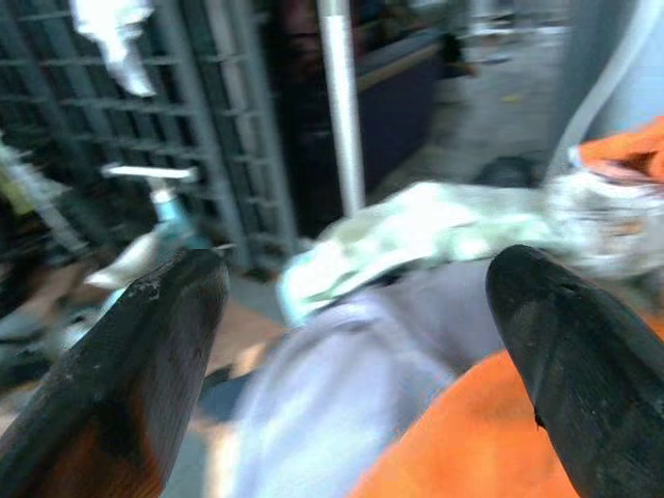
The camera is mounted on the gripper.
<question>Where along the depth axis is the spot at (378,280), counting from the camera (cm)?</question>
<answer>27.8 cm</answer>
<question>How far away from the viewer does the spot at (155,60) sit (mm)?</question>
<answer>1074 mm</answer>
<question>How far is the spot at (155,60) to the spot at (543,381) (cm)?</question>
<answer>122.3 cm</answer>
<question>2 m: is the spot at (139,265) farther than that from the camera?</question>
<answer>No</answer>
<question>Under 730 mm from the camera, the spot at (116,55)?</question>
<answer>No</answer>
